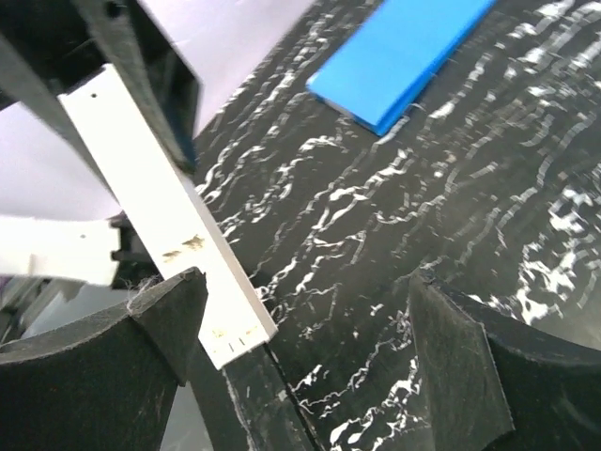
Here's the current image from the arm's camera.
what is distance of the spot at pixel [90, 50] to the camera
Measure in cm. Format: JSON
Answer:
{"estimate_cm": 22.3}
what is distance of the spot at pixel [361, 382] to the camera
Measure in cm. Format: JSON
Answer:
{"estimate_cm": 40.5}
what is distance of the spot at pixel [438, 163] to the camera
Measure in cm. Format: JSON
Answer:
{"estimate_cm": 44.9}
